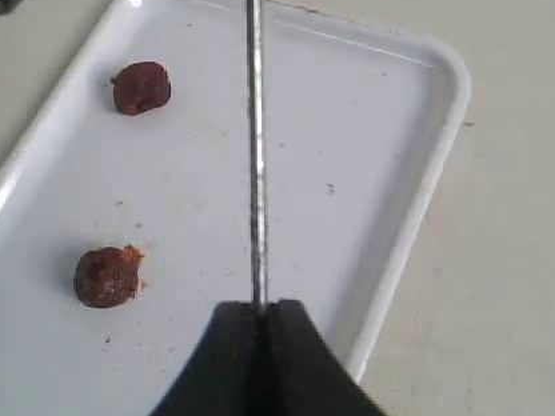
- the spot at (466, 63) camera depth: 31.1 centimetres
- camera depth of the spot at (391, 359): 26.4 centimetres
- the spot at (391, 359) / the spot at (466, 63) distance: 14.2 centimetres
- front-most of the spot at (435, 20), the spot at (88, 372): The spot at (88, 372)
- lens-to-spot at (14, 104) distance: 34.1 centimetres
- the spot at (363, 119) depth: 30.5 centimetres
